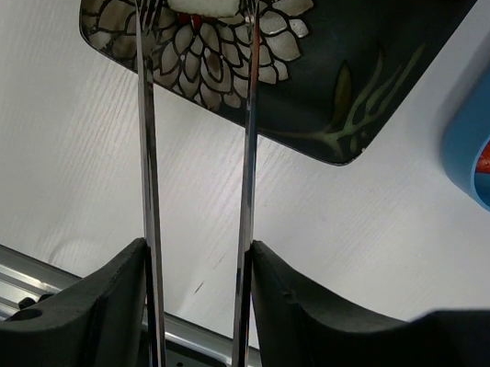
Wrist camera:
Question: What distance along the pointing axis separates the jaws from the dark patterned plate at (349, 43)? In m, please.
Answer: 0.130m

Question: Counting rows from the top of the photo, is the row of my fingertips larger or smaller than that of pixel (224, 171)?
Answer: Larger

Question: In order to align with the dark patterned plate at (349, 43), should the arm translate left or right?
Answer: Right

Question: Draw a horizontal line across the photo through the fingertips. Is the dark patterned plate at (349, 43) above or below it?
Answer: Above

